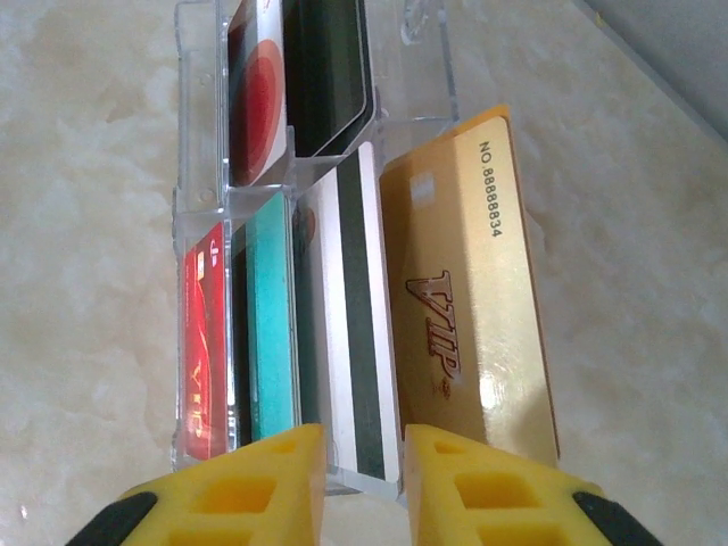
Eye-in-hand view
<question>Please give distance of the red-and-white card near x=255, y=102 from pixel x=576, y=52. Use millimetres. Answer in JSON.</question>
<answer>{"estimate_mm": 192}</answer>
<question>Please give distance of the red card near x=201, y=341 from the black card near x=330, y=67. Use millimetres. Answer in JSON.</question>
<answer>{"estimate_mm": 104}</answer>
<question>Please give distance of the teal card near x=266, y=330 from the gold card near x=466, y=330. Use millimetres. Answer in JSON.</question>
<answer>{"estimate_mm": 63}</answer>
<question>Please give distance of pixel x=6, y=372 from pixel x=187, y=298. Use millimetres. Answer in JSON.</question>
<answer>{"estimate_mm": 85}</answer>
